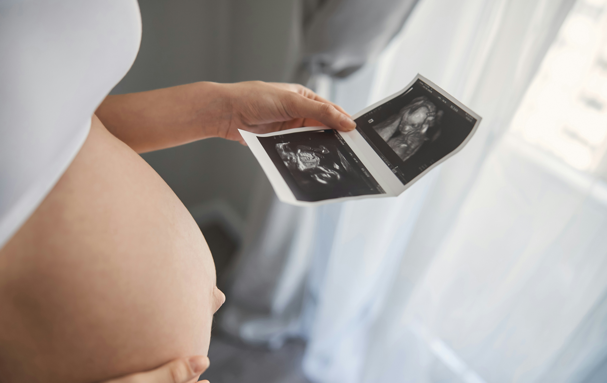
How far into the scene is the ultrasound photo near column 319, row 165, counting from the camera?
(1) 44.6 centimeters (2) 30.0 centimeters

2

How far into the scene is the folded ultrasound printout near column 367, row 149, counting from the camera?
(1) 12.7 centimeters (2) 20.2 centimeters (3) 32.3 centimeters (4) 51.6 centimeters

3

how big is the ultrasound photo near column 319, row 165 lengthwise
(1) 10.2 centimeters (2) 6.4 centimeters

1

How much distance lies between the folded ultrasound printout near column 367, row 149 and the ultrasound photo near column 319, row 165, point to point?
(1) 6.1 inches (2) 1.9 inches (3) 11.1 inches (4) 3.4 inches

2

